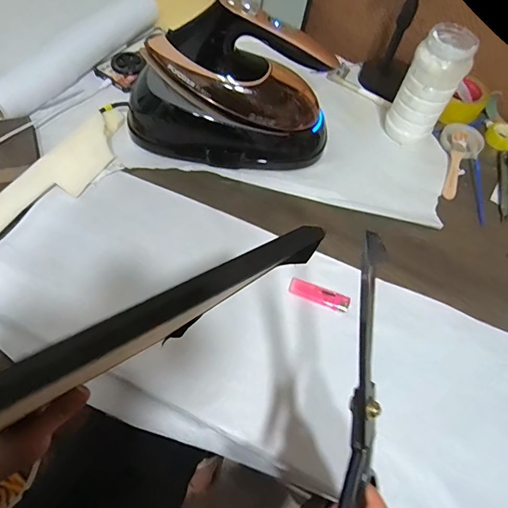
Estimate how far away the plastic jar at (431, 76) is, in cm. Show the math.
Edge pixels: (458, 25), (399, 143)
Physical size across the line of sight ≈ 20.7 cm
Size in the image = √((458 - 399)² + (143 - 25)²) = 132 px
Focal length ≈ 400 px
Depth = focal length × physical size / size in the image = 400 × 20.7 / 132 = 62.7 cm
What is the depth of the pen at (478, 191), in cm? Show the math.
Edge pixels: (475, 158), (481, 225)
Physical size across the line of sight ≈ 10.9 cm
Size in the image = √((481 - 475)² + (225 - 158)²) = 67 px
Depth = focal length × physical size / size in the image = 400 × 10.9 / 67 = 65.1 cm
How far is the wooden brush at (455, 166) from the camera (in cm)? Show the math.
Edge pixels: (460, 131), (448, 200)
Physical size across the line of sight ≈ 11.5 cm
Size in the image = √((460 - 448)² + (200 - 131)²) = 70 px
Depth = focal length × physical size / size in the image = 400 × 11.5 / 70 = 65.7 cm
